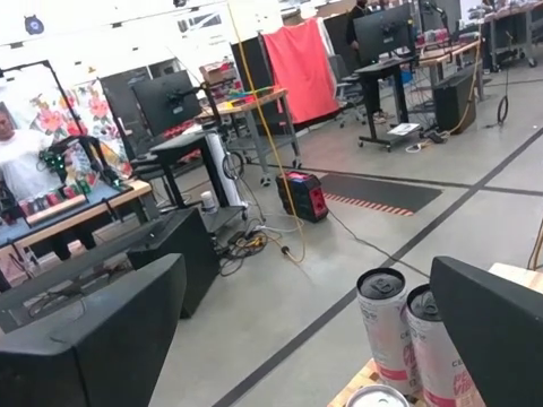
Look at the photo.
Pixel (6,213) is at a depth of two hundred forty-six centimetres.
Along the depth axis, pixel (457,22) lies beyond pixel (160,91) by one hundred seventy-seven centimetres.
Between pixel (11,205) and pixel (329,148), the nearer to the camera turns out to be pixel (11,205).
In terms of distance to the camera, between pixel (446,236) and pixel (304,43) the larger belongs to pixel (304,43).
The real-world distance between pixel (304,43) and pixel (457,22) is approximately two hundred eight centimetres.
